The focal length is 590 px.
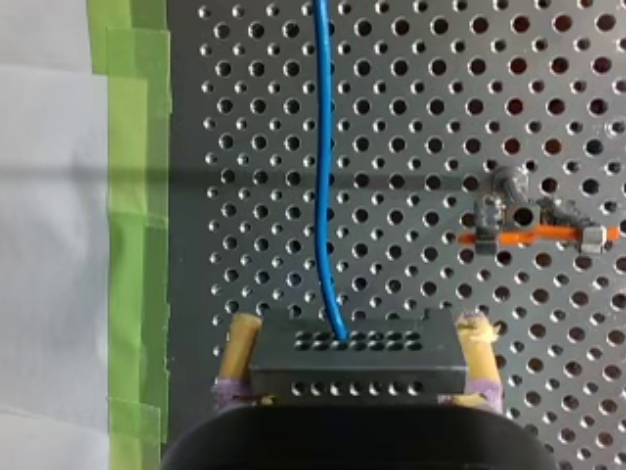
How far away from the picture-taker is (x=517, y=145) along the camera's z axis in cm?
30.6

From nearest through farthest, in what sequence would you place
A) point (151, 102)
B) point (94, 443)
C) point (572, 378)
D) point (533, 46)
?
point (533, 46) → point (572, 378) → point (151, 102) → point (94, 443)

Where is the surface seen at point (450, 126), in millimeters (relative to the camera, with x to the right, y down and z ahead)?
(74, -59, 315)

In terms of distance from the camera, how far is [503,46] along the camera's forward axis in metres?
0.301

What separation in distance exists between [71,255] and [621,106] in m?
0.335

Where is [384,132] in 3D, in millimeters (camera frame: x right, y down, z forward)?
(39, -56, 321)

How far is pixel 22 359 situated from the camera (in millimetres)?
423

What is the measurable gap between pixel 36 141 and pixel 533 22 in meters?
0.300

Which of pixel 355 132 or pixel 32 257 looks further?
pixel 32 257

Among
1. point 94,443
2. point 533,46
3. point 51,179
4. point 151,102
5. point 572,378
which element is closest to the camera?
point 533,46

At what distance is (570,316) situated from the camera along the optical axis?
311mm

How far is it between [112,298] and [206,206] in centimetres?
9.2

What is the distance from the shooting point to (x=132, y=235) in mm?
375

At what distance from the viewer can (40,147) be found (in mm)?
383

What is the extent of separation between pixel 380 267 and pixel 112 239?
17.0 centimetres

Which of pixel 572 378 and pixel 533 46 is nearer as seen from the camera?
pixel 533 46

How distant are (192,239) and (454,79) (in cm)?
17.9

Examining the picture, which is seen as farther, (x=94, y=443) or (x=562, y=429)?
(x=94, y=443)

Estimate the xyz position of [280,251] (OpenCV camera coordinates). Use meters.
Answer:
(-0.019, 0.010, 0.350)

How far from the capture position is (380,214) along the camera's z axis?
329 mm

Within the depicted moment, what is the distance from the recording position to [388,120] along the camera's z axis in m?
0.319

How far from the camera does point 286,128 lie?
336mm
